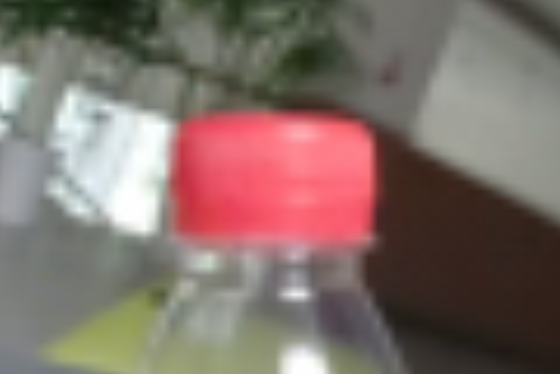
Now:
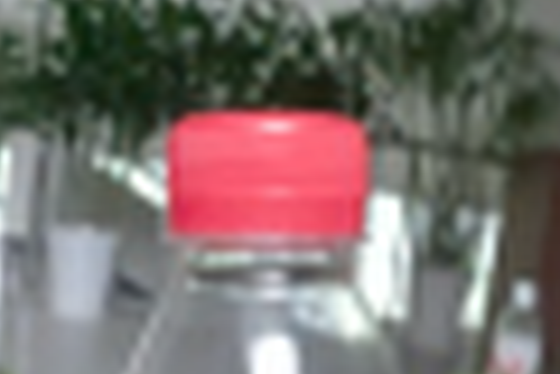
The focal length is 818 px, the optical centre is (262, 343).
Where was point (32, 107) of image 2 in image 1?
out of view
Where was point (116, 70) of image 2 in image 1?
out of view
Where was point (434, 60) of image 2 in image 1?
out of view
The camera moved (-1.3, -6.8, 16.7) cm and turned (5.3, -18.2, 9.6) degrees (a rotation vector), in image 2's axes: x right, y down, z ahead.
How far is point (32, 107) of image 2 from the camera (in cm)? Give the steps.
Match in image 1: out of view, so can't triangulate
Estimated depth ≈ 361.2 cm
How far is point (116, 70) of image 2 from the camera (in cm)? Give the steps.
Match in image 1: out of view, so can't triangulate
Estimated depth ≈ 349.1 cm
